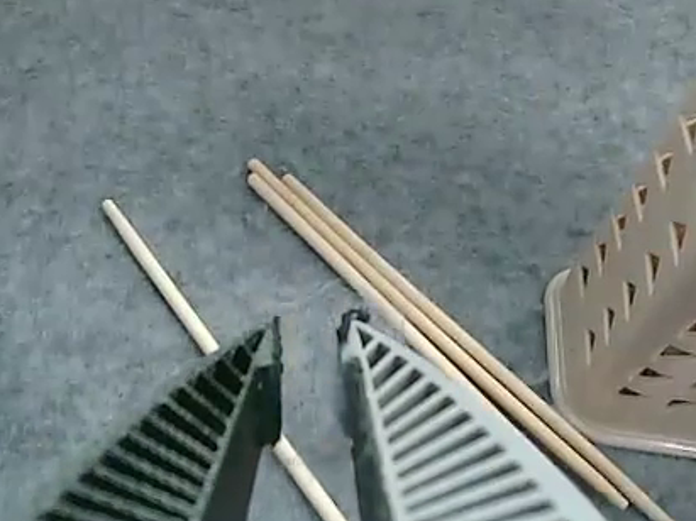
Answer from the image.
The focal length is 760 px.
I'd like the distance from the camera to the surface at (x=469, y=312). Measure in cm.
Approx. 30.4 centimetres
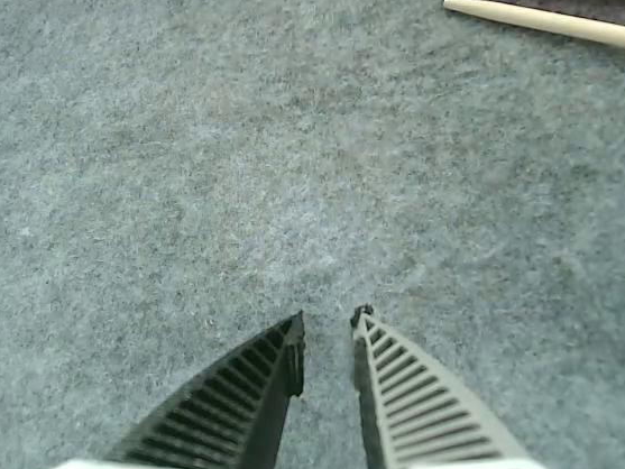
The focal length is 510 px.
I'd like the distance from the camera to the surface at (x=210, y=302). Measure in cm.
Approx. 17.9 centimetres
